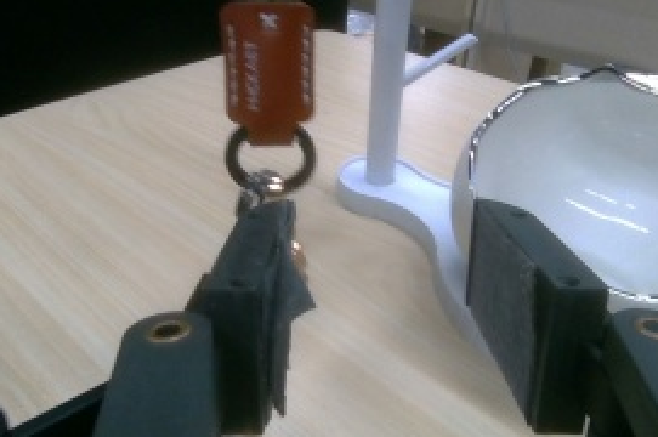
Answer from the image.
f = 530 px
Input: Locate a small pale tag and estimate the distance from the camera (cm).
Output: Not in this picture
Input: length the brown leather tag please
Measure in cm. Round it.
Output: 4
